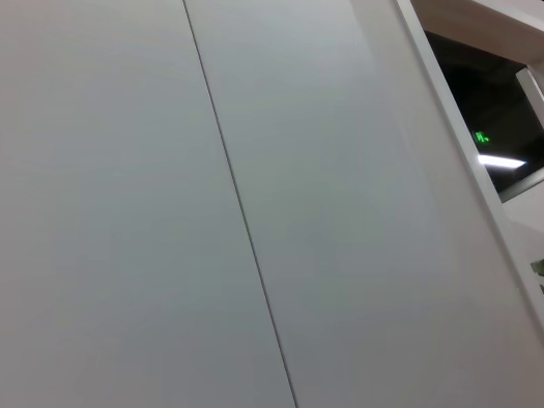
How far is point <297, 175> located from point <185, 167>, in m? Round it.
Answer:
approx 0.19 metres
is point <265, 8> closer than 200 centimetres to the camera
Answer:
Yes
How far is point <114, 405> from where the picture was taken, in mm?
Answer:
584 millimetres or so.
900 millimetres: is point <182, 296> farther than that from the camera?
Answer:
No
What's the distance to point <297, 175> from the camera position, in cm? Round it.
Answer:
The camera is 88 centimetres from point <297, 175>.
